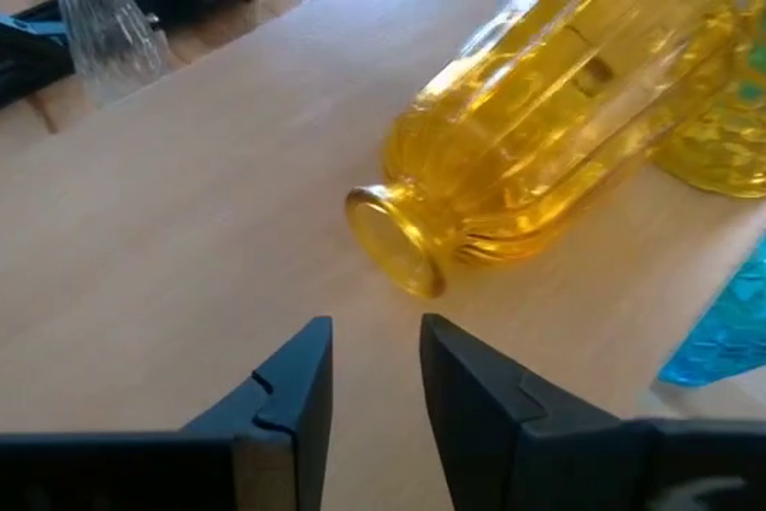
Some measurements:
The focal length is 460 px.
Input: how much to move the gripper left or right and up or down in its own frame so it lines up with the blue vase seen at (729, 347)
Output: 19.2 cm to the right / 7.0 cm down.
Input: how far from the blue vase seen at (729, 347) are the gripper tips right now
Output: 23.1 cm.
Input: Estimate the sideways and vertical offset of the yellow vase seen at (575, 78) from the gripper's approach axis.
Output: 5.9 cm to the right / 5.7 cm up.
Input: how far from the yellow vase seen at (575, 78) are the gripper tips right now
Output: 9.3 cm.
